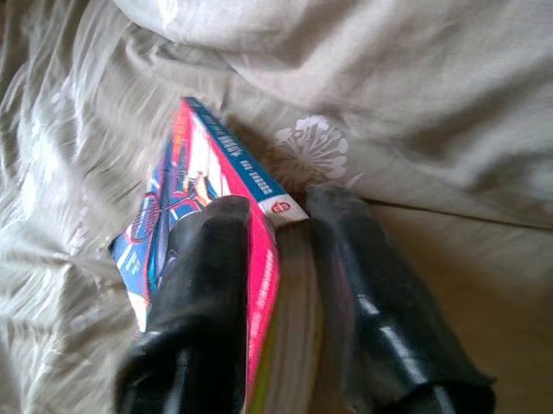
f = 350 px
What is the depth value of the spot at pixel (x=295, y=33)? 14.9 cm
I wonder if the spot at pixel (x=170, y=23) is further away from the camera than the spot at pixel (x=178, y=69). nope
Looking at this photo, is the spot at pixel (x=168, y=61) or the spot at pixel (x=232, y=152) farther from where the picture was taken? the spot at pixel (x=168, y=61)
